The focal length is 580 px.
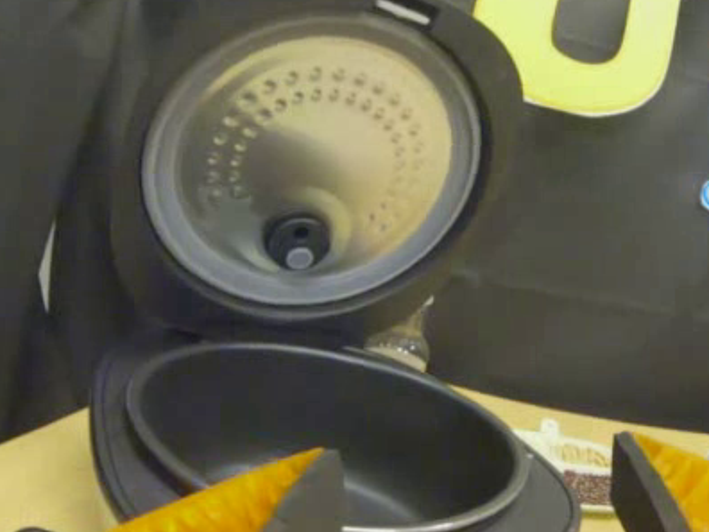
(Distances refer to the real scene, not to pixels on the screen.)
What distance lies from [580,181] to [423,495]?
22.65 inches

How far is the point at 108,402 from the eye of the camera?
257 millimetres

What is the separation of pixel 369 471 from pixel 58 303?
66.7cm

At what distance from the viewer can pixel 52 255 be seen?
2.688 ft

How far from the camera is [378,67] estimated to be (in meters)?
0.309

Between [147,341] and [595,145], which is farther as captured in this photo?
[595,145]

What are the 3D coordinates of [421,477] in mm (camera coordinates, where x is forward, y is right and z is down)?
(361, 37, 163)

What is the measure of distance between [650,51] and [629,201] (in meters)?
0.262

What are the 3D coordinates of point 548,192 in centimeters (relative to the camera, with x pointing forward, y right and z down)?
(76.2, 27.2, -11.4)

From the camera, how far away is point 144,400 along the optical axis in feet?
0.894

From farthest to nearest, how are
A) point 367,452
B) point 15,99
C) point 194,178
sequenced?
point 15,99 → point 367,452 → point 194,178

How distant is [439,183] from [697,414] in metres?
0.727

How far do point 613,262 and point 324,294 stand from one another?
53.9 centimetres

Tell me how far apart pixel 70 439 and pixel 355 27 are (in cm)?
43.6

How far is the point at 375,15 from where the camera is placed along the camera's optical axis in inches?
10.93

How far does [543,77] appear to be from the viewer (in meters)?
0.730

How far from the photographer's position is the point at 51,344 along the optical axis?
31.57 inches

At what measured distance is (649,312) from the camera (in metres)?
0.769

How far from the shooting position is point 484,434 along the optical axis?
1.069ft

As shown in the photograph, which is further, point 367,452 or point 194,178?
point 367,452

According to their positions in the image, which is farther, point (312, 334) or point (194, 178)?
point (312, 334)

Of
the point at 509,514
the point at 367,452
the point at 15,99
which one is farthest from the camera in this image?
the point at 15,99

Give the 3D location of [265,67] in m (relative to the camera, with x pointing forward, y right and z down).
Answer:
(0.290, -0.052, -0.119)
